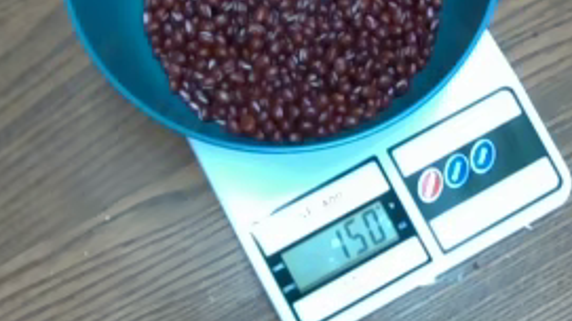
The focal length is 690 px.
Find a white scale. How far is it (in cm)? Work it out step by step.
Position in the image: (366, 214)
Edge pixels: (245, 247), (531, 101)
Span in the image = √((531 − 245)² + (247 − 101)²) = 321 px
Actual span ≈ 15.3 cm
Distance from the camera = focal length × actual span ÷ span in the image = 690 × 15.3 ÷ 321 = 32.9 cm
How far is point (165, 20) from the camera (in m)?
0.306
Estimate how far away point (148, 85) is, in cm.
28.3
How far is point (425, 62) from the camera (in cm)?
29.7
